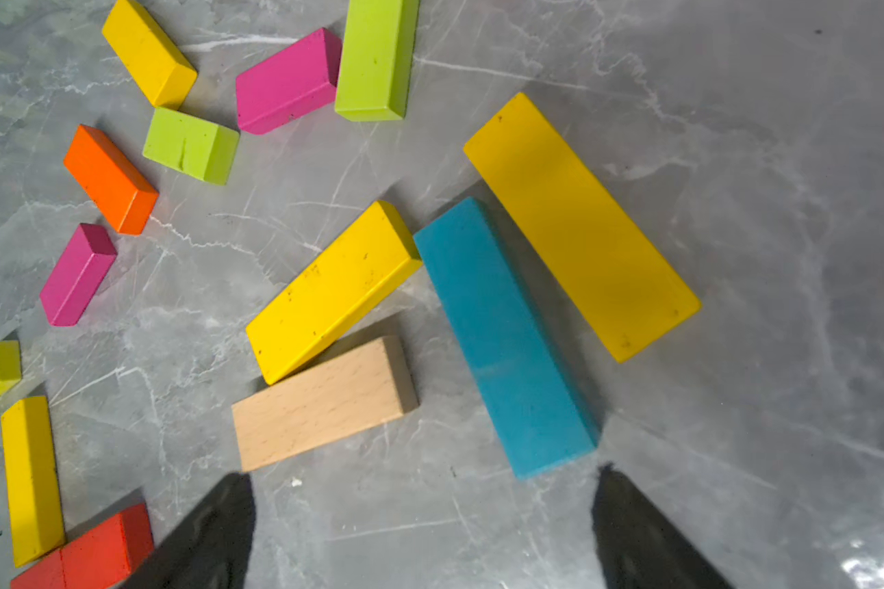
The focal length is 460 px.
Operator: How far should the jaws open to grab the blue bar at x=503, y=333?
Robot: 3.0 centimetres wide.
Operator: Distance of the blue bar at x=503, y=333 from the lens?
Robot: 16.1 centimetres.
